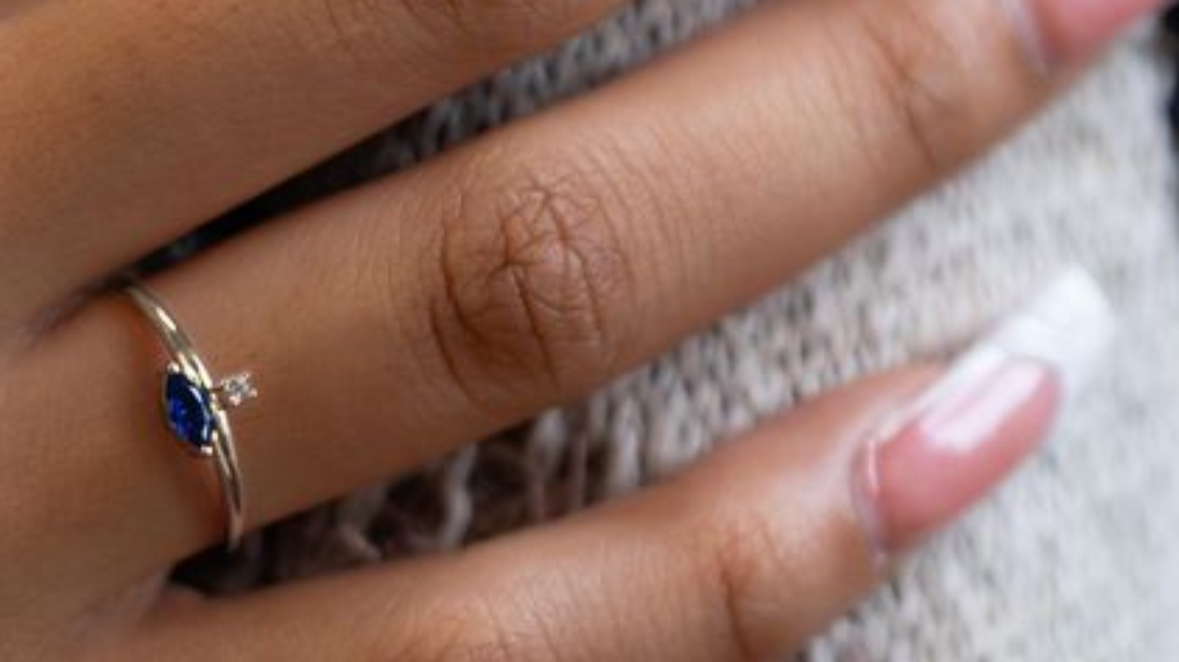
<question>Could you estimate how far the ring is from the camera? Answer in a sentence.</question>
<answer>The depth of the ring is 22.7 cm.</answer>
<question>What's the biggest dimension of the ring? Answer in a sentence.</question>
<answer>In real life, the ring is about 1.8 cm long.</answer>
